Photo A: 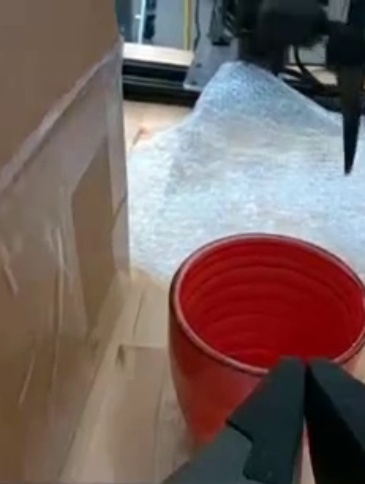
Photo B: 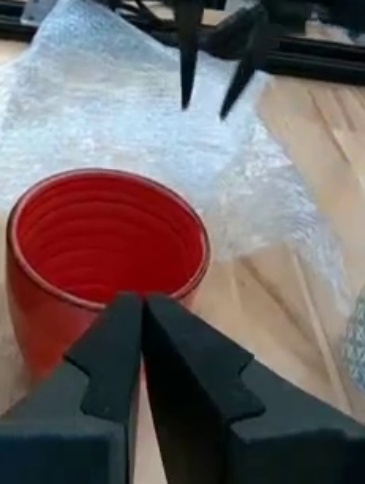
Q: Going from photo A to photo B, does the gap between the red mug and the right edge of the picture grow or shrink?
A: grow
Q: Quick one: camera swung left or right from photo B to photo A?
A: left
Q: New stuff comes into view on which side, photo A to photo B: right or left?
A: right
